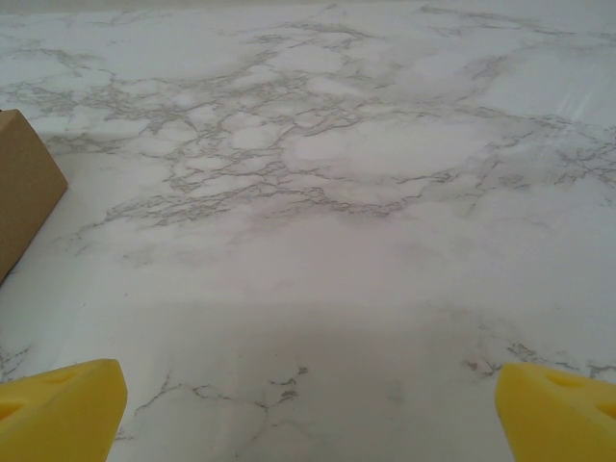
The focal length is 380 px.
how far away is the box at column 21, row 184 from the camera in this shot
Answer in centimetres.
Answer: 18.5 cm
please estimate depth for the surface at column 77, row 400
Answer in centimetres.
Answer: 7.7 cm
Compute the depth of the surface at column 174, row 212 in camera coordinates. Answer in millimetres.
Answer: 204 mm
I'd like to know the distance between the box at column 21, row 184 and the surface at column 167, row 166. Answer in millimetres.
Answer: 72 mm
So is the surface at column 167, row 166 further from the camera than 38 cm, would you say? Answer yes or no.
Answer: no
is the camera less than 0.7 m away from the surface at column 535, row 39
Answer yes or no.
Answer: yes
